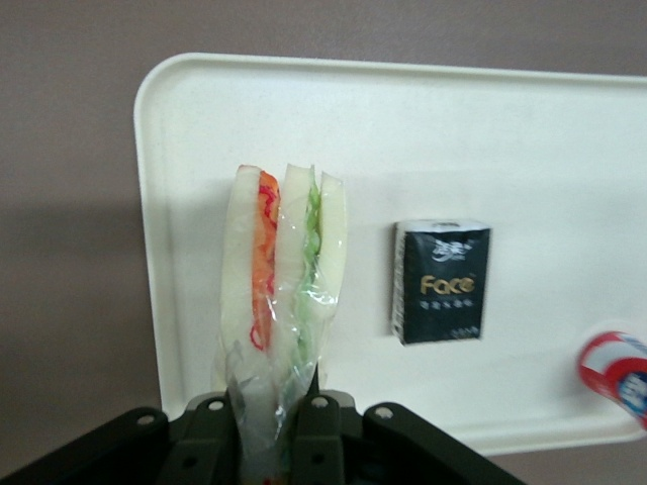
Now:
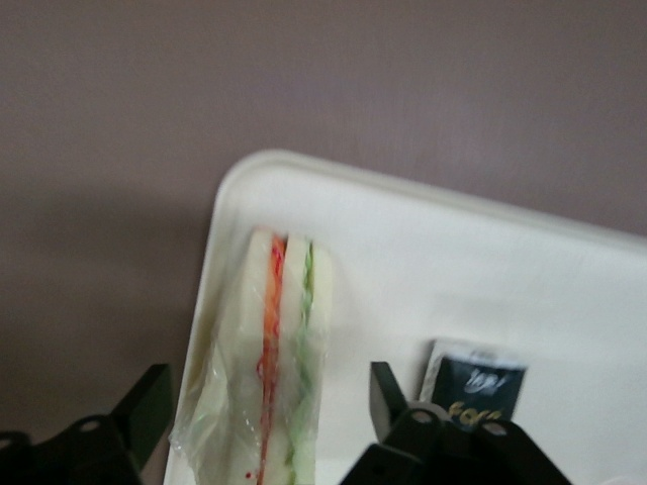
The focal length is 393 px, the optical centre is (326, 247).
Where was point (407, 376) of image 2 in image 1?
[378, 263]
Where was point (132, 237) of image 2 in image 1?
[62, 181]
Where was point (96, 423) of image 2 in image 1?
on the gripper
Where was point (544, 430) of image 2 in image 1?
[522, 289]
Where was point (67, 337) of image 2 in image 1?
[27, 298]
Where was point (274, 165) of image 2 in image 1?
[187, 71]
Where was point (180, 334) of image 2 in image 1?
[141, 271]
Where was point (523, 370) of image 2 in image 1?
[488, 231]
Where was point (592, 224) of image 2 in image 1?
[534, 68]
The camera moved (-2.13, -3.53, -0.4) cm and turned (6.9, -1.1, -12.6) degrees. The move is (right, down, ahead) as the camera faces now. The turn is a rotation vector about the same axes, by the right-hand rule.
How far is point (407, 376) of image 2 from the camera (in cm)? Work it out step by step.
Match in image 1: (378, 263)
Lens distortion: small
Without the rotation = (378, 263) rotated by (-6.9, 1.1, 12.6) degrees = (376, 323)
Disparity in y = 323 − 376 = -53 px
Pixels from centre = 323 − 247 = 76 px
Depth = (focal length × move down − pixels from centre × move ahead) ÷ disparity = (393 × (-3.53) − 76 × (-0.4)) ÷ (-53) = (-1387.29 − (-30.4)) ÷ (-53) = -1356.89 ÷ (-53) = 25.6 cm
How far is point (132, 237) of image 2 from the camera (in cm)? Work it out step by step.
Match in image 1: (62, 181)
Lens distortion: small
Without the rotation = (62, 181) rotated by (-6.9, 1.1, 12.6) degrees = (93, 176)
Disparity in y = 176 − 237 = -61 px
Pixels from centre = 176 − 247 = -71 px
Depth = (focal length × move down − pixels from centre × move ahead) ÷ disparity = (393 × (-3.53) − (-71) × (-0.4)) ÷ (-61) = (-1387.29 − 28.4) ÷ (-61) = -1415.69 ÷ (-61) = 23.2 cm
